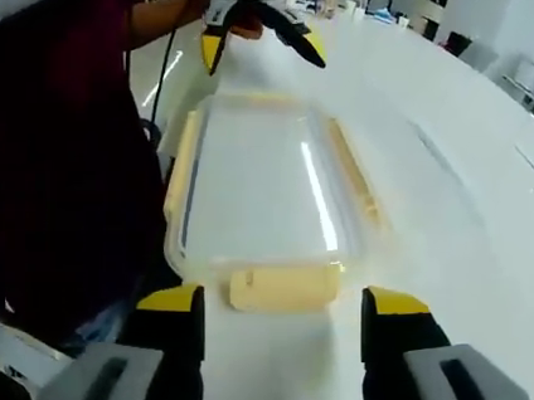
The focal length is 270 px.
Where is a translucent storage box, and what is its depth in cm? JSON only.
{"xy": [271, 208], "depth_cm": 19.3}
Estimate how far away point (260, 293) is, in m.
0.139
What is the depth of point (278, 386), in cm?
10.4
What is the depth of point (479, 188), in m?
0.263
